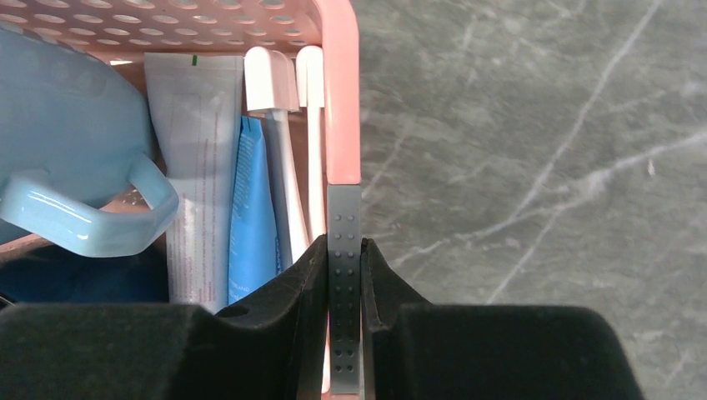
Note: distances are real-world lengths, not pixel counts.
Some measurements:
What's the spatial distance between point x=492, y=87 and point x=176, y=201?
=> Around 6.4 inches
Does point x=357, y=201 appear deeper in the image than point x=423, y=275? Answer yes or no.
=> No
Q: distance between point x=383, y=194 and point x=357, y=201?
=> Around 3.4 inches
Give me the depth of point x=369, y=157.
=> Around 7.8 inches
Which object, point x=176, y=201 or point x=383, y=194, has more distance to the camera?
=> Point x=383, y=194
